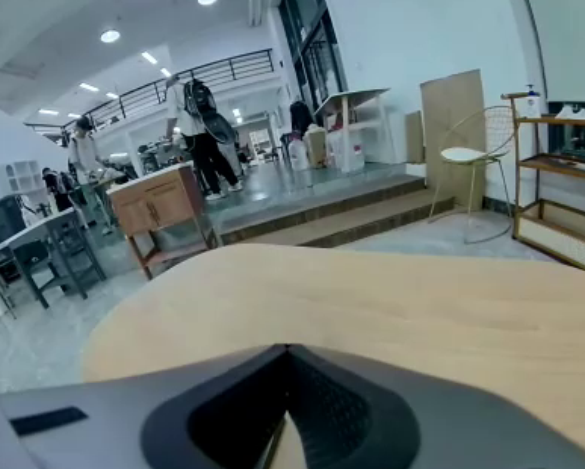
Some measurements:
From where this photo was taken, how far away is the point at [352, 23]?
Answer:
It's about 211.8 centimetres away.
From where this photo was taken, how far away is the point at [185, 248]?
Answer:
It's about 180.2 centimetres away.
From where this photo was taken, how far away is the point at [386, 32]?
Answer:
It's about 172.3 centimetres away.
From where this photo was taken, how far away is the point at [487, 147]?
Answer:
It's about 126.0 centimetres away.
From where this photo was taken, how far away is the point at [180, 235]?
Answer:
It's about 192.0 centimetres away.
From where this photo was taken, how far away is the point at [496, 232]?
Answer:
It's about 115.4 centimetres away.
